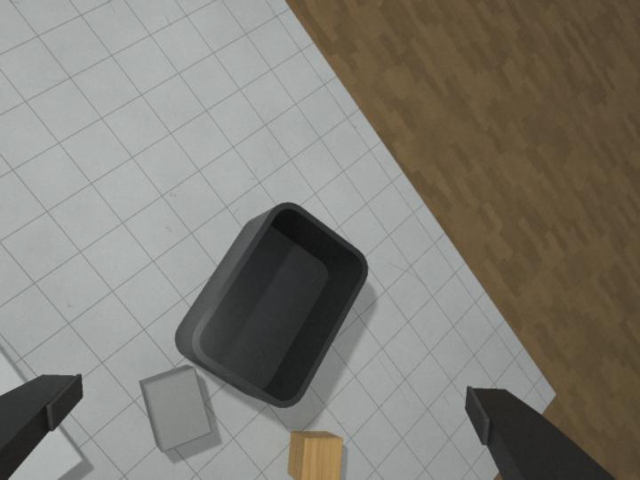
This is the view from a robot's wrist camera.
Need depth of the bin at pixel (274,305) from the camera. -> Around 42.9cm
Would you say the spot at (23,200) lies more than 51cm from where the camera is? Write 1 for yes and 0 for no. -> 0
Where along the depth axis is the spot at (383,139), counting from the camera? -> Around 149.1cm
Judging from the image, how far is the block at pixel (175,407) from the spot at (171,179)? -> Around 16.4cm
